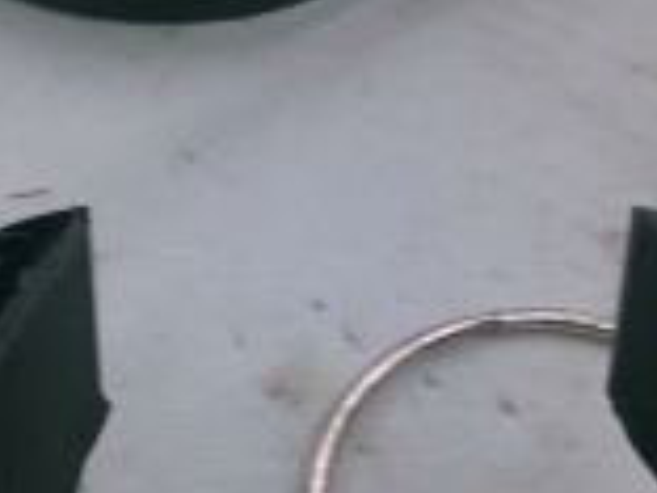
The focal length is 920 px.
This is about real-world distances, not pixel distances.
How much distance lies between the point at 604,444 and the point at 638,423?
5.5 cm

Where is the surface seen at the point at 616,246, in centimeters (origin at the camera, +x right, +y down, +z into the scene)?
(5.9, 0.0, 19.1)

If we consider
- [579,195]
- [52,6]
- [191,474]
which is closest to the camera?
[191,474]

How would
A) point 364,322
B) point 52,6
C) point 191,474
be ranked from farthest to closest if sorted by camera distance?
point 52,6
point 364,322
point 191,474

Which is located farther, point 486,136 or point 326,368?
point 486,136

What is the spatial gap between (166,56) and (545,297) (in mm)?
103

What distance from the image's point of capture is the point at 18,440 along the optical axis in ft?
0.263

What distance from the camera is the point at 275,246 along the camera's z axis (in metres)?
0.182

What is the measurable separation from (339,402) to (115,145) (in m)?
0.077

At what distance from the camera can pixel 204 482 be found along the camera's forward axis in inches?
5.89

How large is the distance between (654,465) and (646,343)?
14mm

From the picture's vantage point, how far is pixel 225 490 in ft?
0.489

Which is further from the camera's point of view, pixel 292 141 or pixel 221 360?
pixel 292 141

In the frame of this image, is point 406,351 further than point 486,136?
No

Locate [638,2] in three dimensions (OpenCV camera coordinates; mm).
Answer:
(80, -63, 243)

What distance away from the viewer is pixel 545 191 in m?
0.198

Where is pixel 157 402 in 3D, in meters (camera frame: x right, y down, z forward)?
(-0.030, 0.027, 0.158)

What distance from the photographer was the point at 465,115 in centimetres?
21.0

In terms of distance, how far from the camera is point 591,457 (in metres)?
0.160

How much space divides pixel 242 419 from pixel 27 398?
0.254 feet

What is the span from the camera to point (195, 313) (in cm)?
17.0

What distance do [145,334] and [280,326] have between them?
25 mm

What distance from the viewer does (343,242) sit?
184 millimetres
